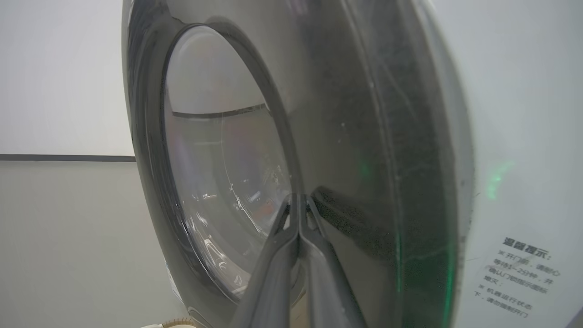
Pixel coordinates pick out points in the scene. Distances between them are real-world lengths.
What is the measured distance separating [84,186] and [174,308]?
86.6 cm

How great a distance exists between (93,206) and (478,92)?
1.212 meters

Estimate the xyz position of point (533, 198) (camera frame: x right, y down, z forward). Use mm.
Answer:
(115, 16, 100)

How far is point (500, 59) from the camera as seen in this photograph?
3.84 inches

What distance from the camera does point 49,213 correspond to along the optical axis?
0.804 m

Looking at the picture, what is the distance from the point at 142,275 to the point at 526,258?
2.631ft

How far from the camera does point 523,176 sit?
0.331 ft

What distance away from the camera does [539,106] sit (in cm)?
9.3

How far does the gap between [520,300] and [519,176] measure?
68 millimetres

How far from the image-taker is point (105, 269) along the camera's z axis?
62.7cm

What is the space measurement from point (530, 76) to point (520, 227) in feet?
0.237

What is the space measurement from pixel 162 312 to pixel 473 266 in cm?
66.2

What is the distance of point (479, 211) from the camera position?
0.374 feet

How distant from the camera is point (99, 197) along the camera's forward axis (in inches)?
36.83

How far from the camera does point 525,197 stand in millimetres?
102

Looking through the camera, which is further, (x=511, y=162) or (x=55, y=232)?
(x=55, y=232)

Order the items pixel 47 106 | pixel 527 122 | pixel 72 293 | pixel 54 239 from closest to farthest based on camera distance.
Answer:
pixel 527 122 → pixel 72 293 → pixel 54 239 → pixel 47 106

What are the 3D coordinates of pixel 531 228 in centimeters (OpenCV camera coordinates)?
(11.7, 3.2, 10.2)

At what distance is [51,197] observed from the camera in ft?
2.888

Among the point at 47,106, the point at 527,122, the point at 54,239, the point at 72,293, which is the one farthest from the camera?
the point at 47,106

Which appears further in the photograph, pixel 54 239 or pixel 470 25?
pixel 54 239

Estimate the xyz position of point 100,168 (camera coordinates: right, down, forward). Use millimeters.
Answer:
(-1045, 25, 1169)

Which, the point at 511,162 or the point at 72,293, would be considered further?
the point at 72,293
